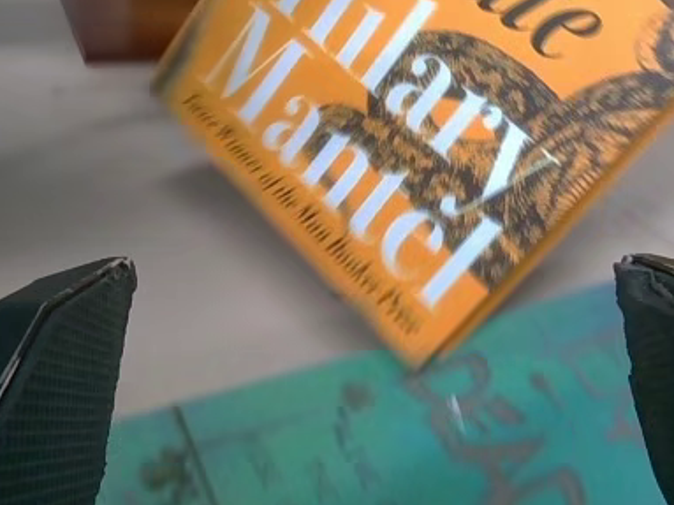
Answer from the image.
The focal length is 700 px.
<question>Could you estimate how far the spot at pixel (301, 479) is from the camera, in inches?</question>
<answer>9.0 in</answer>
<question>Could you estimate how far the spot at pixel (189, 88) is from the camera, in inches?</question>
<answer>12.5 in</answer>
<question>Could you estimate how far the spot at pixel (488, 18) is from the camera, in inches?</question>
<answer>10.2 in</answer>
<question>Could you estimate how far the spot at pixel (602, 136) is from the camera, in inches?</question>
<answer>9.6 in</answer>
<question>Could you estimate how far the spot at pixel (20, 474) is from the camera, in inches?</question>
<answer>2.6 in</answer>
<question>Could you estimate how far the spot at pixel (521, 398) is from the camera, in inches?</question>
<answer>10.8 in</answer>
